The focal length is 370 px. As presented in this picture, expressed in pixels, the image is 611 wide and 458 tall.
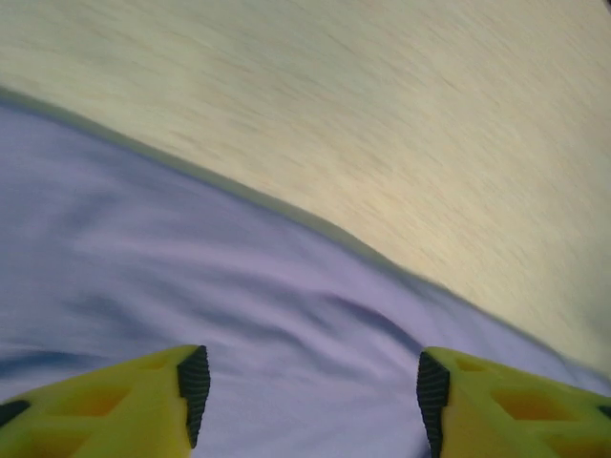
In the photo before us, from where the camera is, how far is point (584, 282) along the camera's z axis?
381 mm

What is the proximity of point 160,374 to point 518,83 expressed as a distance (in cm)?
34.5

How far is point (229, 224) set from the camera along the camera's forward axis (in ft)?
0.69

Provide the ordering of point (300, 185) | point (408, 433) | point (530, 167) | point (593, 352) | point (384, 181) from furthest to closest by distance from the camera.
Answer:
point (593, 352)
point (530, 167)
point (408, 433)
point (384, 181)
point (300, 185)

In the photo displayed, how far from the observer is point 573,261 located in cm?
36.8

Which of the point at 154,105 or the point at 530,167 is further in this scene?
the point at 530,167

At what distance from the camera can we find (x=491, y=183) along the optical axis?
303 millimetres

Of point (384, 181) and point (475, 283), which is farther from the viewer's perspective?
point (475, 283)

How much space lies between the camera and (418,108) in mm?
262

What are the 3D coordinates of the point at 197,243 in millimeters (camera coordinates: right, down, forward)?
(-59, 8, 202)

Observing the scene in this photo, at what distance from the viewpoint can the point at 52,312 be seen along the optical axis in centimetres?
17.5

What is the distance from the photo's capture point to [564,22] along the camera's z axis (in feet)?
1.06

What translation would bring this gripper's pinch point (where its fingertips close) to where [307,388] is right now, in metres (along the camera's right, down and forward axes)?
(0.000, 0.071, 0.150)

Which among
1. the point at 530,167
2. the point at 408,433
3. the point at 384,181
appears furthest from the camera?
the point at 530,167

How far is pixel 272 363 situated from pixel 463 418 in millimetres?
178

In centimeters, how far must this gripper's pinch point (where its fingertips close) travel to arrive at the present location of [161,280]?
12.9

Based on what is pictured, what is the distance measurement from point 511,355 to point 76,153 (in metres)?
0.37

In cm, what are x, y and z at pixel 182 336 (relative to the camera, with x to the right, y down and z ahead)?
(-6.8, 5.9, 20.4)

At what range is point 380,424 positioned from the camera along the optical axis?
27.4cm

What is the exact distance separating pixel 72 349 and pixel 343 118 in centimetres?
19.7

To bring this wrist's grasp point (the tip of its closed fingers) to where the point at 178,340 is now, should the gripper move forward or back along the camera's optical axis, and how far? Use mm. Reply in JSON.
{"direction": "forward", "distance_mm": 110}

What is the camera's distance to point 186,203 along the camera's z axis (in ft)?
0.65

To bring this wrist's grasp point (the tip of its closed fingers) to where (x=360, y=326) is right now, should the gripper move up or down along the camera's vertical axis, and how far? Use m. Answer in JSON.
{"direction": "down", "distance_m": 0.034}

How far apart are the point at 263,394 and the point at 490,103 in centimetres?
27.4

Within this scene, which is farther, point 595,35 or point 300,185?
point 595,35

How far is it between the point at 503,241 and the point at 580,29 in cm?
21.1

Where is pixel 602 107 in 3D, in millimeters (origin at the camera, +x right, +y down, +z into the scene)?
(295, -120, 364)
